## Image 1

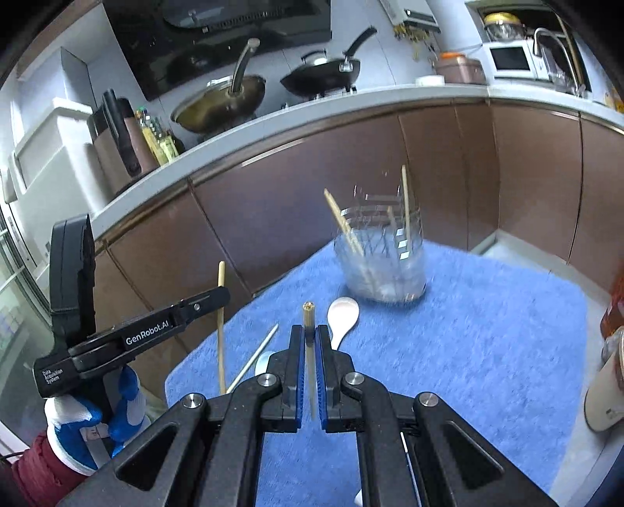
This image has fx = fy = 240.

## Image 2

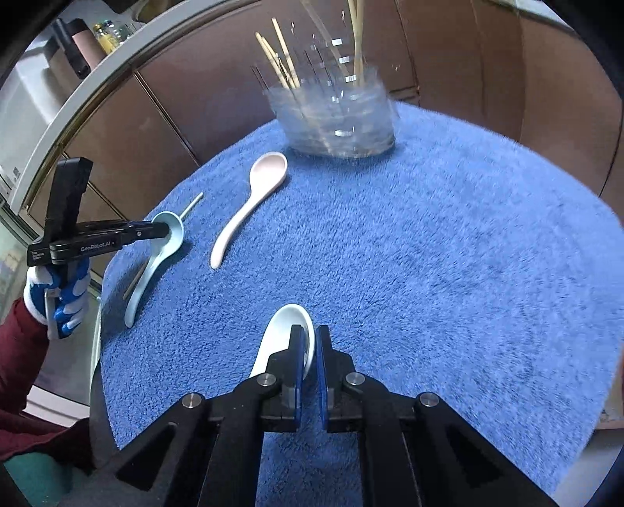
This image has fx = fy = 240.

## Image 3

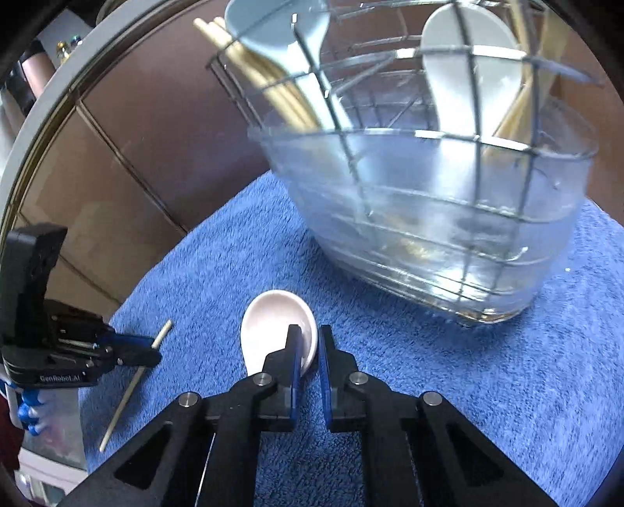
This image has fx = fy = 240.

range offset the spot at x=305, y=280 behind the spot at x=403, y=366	0.055 meters
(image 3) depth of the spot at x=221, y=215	0.260 meters
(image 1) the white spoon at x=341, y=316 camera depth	0.376 meters
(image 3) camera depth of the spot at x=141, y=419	0.140 meters
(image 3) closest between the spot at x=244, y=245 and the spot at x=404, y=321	The spot at x=404, y=321
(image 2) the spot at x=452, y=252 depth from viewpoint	0.156 meters
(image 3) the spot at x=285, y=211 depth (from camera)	0.215 meters
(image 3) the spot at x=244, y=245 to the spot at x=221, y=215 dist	0.079 meters
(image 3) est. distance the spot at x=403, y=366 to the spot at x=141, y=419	0.211 meters
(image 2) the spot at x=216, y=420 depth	0.059 meters
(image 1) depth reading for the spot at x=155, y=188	0.413 meters
